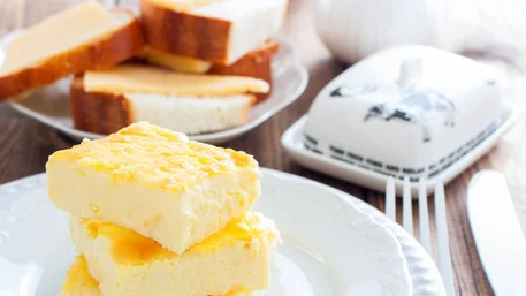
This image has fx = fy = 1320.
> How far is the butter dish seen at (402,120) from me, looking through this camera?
76.8 centimetres.
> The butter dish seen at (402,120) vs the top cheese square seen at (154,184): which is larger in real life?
The butter dish.
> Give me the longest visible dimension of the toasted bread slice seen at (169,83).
11.5 centimetres.
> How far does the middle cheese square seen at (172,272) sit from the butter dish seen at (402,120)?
24.5 centimetres.
